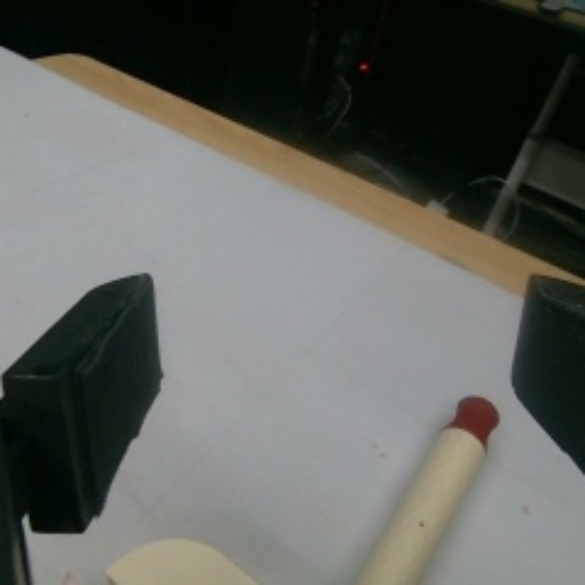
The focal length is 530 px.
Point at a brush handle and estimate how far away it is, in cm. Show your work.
Pixel: (403, 549)
Endpoints: (412, 485), (454, 509)
Size in the image = √((454 - 412)² + (509 - 485)²) = 48 px
Actual size ≈ 2.0 cm
Depth = focal length · actual size / size in the image = 530 · 2.0 / 48 = 22.1 cm
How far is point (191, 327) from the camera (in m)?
0.30
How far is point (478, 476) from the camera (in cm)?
25.9
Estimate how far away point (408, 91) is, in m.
1.81
